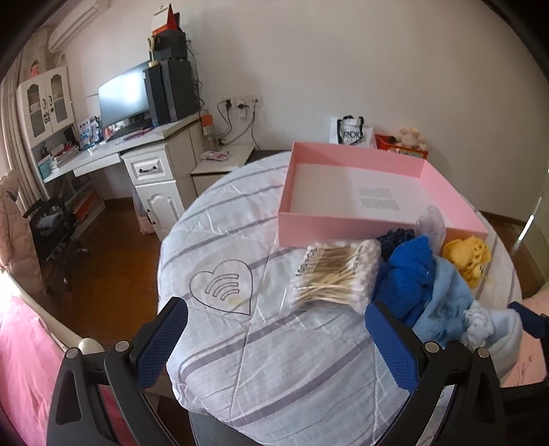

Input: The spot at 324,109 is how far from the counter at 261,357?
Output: About 150.0 centimetres.
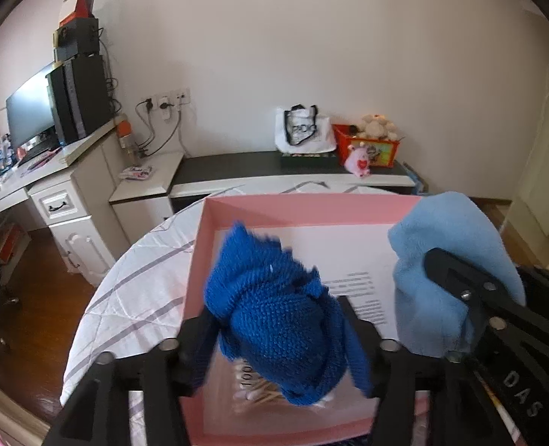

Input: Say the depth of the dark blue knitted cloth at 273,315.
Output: That's 8.3 centimetres.
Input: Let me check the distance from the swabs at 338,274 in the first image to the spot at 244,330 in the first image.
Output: My estimate is 10.1 centimetres.
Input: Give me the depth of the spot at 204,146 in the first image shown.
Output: It's 130.8 centimetres away.
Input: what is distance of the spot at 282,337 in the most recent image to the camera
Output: Approximately 8.2 centimetres.
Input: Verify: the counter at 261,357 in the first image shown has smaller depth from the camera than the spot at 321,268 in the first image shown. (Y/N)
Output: Y
